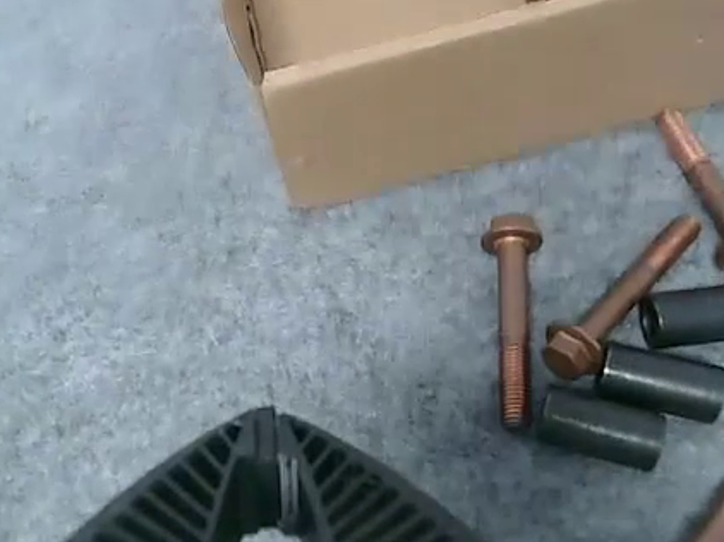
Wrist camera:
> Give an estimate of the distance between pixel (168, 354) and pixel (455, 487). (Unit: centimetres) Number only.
11.1
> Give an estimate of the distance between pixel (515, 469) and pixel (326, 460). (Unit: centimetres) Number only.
14.2
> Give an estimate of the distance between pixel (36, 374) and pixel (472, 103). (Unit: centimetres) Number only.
18.3
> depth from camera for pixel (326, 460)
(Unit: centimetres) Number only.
11.4
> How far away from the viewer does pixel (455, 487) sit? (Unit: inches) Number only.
9.5
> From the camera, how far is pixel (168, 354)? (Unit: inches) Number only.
10.8
